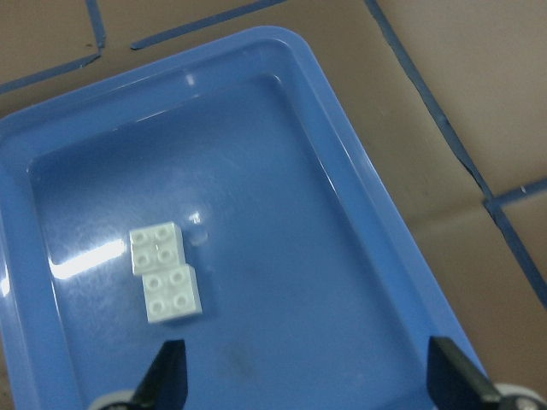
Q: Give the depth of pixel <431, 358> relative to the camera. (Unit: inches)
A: About 5.6 in.
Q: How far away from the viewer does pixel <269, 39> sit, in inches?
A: Looks like 12.3 in.
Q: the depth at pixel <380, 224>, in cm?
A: 26.3 cm from the camera.
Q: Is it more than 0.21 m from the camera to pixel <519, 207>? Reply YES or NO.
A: YES
